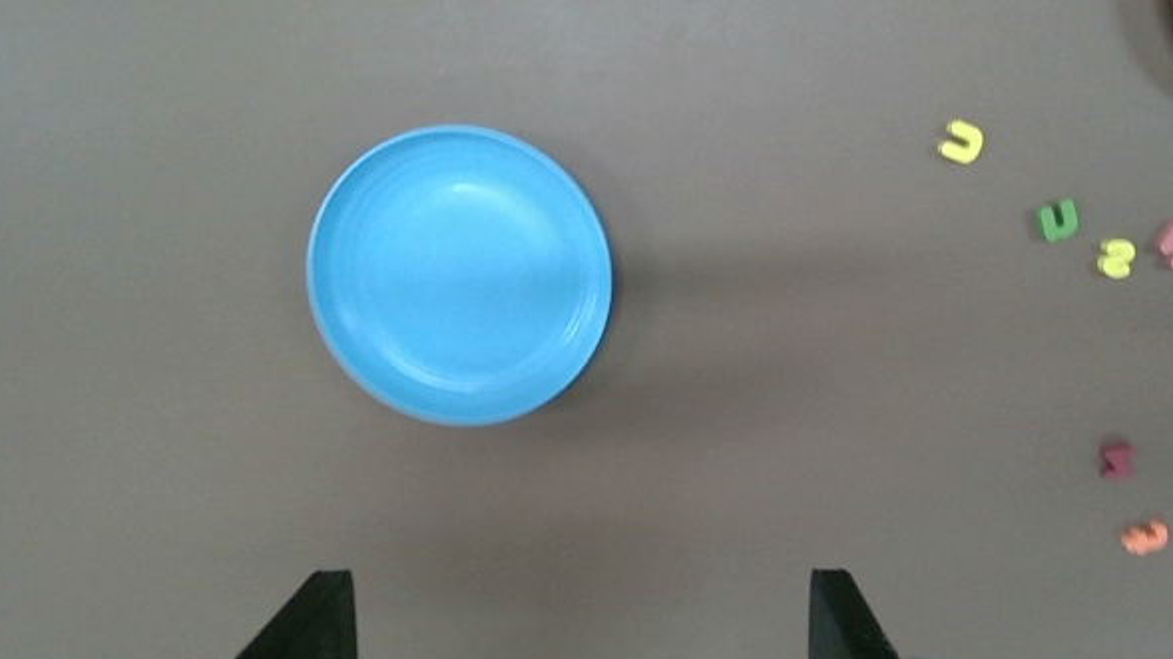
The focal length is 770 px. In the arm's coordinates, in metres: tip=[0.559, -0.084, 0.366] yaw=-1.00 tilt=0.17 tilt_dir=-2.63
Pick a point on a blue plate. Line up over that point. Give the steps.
Blue plate: pixel (457, 247)
Going straight down, the gripper lands at: (622, 250)
Error right in the image ~ -0.110 m
Error up in the image ~ 0.005 m
Image right, in the arm's axes = (cos(yaw), sin(yaw)) = (cos(-1.00), sin(-1.00)) = (0.540, -0.841)
Image up, in the arm's axes = (-sin(yaw), cos(yaw)) = (0.841, 0.540)
Move = error right * image right + error up * image up = -0.110 * (0.540, -0.841) + 0.005 * (0.841, 0.540) = (-0.055, 0.095) m
New position = tip + move = (0.559, -0.084) + (-0.055, 0.095) = (0.504, 0.011) m
Distance to move = sqrt((-0.055)**2 + 0.095**2) = 0.110 m
Lined up already (within 0.02 m)? 0.110 >= 0.02, so no
